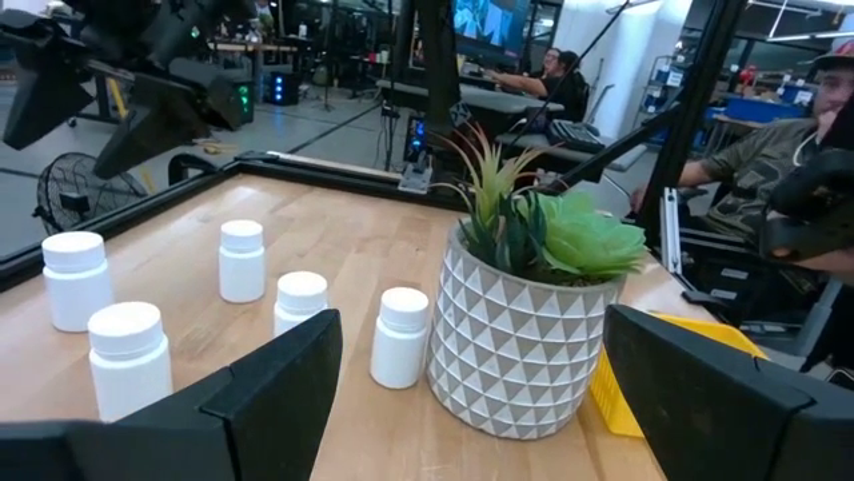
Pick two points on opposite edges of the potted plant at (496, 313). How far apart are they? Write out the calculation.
Real span ≈ 17.0 cm
Opposite edges: (453, 413), (547, 196)
Apparent span = sqrt((547 - 453)^2 + (413 - 196)^2) = 236 px
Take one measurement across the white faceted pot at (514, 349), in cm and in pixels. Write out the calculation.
Real span ≈ 11.6 cm
Opposite edges: (434, 318), (594, 367)
Apparent span = sqrt((594 - 434)^2 + (367 - 318)^2) = 167 px
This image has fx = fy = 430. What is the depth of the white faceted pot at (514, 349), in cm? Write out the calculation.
Distance from the camera = focal length * real span / apparent span = 430 * 11.6 / 167 = 29.9 cm
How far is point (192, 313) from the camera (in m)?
0.38
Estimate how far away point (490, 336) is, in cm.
28.1
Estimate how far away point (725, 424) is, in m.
0.07
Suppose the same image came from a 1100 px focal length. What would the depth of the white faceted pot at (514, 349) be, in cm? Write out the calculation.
Distance from the camera = focal length * real span / apparent span = 1100 * 11.6 / 167 = 76.4 cm
